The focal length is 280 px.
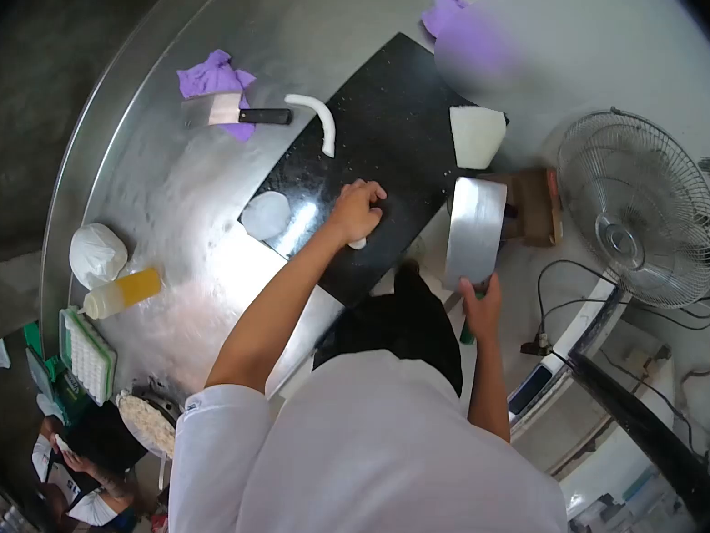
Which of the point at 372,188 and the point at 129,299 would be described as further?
the point at 129,299

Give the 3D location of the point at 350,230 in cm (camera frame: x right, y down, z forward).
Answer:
(-0.7, -5.4, 42.4)

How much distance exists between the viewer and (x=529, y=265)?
90.2 cm

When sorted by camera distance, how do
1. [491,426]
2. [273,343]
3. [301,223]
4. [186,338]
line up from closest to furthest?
[273,343], [491,426], [301,223], [186,338]

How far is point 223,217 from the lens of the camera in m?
0.565

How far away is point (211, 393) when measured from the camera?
0.753 feet

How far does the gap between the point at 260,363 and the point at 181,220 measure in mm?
463

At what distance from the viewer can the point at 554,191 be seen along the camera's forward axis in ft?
2.511

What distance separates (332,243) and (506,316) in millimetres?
847

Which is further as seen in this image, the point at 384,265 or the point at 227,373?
the point at 384,265

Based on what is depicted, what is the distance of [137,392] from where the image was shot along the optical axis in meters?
0.674

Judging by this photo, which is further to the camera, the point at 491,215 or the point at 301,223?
the point at 301,223

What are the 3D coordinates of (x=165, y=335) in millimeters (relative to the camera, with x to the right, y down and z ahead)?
(-528, 187, 632)

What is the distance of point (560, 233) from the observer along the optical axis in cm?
79.3

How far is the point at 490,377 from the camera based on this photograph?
42.3 centimetres

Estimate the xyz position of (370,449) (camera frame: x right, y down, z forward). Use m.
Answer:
(0.013, 0.148, 0.193)

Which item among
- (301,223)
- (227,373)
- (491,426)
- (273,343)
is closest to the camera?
(227,373)

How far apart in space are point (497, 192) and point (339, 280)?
345 mm

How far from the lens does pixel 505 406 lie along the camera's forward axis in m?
0.405

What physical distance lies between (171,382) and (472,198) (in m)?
0.916

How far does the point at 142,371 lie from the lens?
0.661 m

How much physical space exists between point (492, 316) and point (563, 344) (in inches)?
16.27

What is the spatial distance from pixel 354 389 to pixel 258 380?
0.117m
